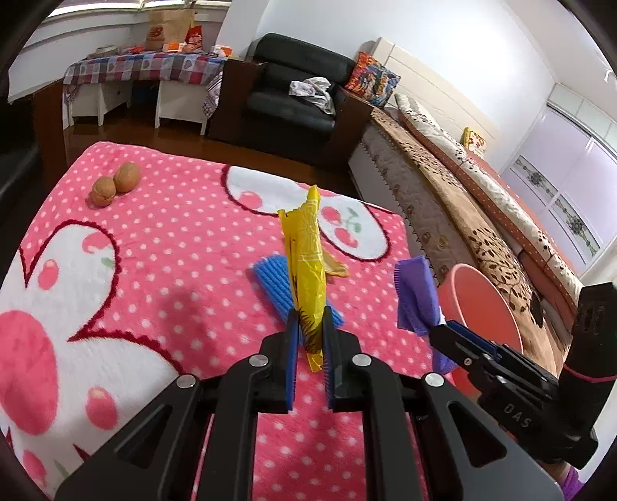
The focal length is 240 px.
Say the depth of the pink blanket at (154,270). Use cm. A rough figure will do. 18 cm
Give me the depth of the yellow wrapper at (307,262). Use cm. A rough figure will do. 12 cm
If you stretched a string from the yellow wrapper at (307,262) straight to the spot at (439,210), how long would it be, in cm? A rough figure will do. 77 cm
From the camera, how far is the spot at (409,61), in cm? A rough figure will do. 134 cm
